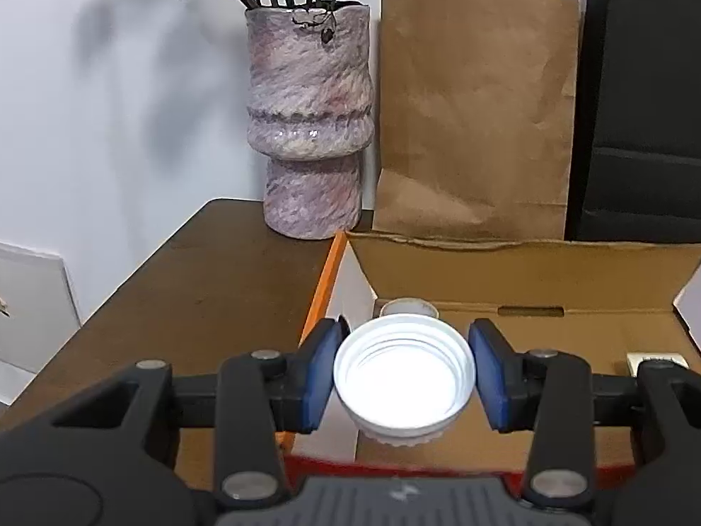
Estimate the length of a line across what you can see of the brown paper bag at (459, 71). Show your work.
Actual size ≈ 20.5 cm
Edges: (380, 68), (575, 76)
Size in pixels = √((575 - 380)² + (76 - 68)²) = 195 px
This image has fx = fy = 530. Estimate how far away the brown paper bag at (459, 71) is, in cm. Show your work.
Distance = focal length · actual size / size in pixels = 530 · 20.5 / 195 = 55.7 cm
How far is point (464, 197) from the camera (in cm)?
55.6
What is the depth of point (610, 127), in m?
0.47
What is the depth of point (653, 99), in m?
0.46
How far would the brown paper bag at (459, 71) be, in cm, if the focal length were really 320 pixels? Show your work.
Distance = focal length · actual size / size in pixels = 320 · 20.5 / 195 = 33.6 cm
